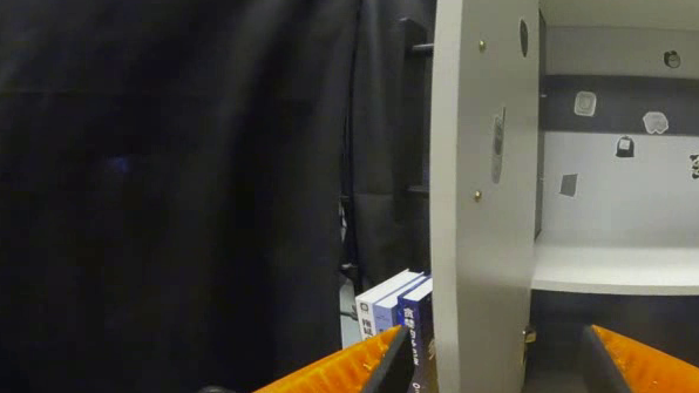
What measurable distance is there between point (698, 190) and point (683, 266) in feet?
0.74

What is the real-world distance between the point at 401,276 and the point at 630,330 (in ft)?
1.41

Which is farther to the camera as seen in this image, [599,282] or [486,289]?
[599,282]

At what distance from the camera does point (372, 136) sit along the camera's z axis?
2.616 feet

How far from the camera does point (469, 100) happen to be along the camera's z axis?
0.579ft

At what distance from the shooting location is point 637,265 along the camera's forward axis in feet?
1.24

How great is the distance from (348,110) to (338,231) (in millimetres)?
295

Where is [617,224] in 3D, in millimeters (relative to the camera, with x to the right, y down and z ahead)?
(464, 67, 535)

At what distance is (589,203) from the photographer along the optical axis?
562 millimetres

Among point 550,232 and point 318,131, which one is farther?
point 318,131

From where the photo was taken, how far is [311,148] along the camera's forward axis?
2.527 feet

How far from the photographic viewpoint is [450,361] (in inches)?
7.51

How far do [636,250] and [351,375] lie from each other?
1.734ft

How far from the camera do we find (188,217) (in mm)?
624

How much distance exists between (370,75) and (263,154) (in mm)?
298

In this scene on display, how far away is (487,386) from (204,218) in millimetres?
550

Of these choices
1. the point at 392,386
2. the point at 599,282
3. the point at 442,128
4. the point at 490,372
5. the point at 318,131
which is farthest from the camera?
the point at 318,131

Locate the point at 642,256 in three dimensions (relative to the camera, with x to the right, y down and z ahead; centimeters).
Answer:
(40.1, 11.0, 40.5)

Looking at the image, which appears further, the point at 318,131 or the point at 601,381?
the point at 318,131

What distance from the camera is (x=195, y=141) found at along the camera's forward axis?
60.7 cm

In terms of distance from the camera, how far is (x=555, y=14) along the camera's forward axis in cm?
48.7

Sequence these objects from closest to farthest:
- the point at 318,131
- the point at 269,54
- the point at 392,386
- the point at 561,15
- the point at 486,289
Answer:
the point at 392,386, the point at 486,289, the point at 561,15, the point at 269,54, the point at 318,131

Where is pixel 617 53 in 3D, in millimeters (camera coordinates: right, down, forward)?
(453, -294, 489)
